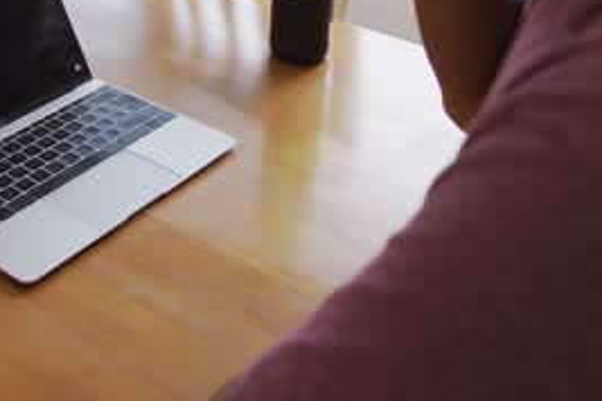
Q: how long is the laptop trackpad actually, not in the image
Give it in cm.
A: 13 cm
